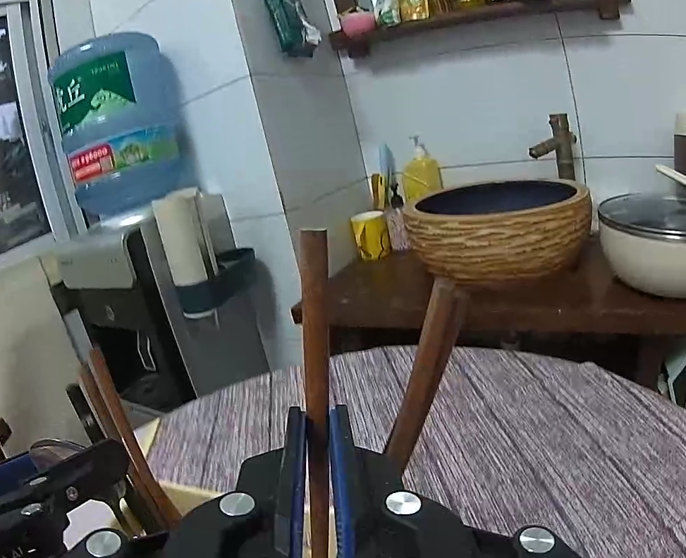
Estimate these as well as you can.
**Distance of the single wooden chopstick at (314, 347) from the lens in inches? Reply in plain English.**
Along the camera's viewing axis, the single wooden chopstick at (314, 347) is 4.6 inches out.

**how far away is the spot at (88, 462) from the camera in this shot
In inches, please. Reply in plain English.**
The spot at (88, 462) appears at a camera distance of 5.2 inches.

**Camera-to-spot at (215, 214) range in inches? Reply in plain English.**
The z-distance from the camera to the spot at (215, 214) is 36.3 inches.

**Relative to the camera, is the spot at (212, 365) farther off than the spot at (352, 518)? (yes/no)**
Yes

**Need the farther of the spot at (121, 68) and the spot at (363, 55) from the camera. Reply in plain English.**
Comparing how far the spot at (121, 68) and the spot at (363, 55) are from the camera, the farther is the spot at (363, 55).

**How far does the camera sit from the spot at (345, 14) in inches? Reply in plain English.**
The spot at (345, 14) lies at roughly 37.2 inches from the camera.

